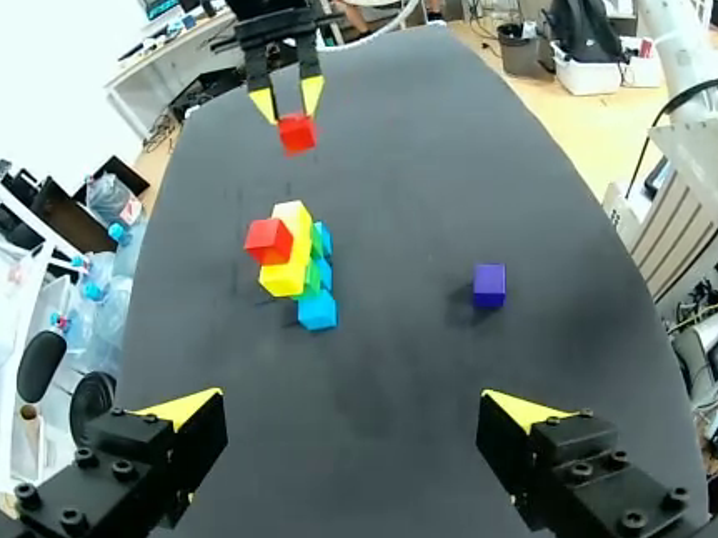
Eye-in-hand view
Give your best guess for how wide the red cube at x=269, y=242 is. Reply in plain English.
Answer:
The red cube at x=269, y=242 has a width of 0.041 m.
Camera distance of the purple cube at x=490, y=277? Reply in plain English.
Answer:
The distance between the lens and the purple cube at x=490, y=277 is 0.308 m.
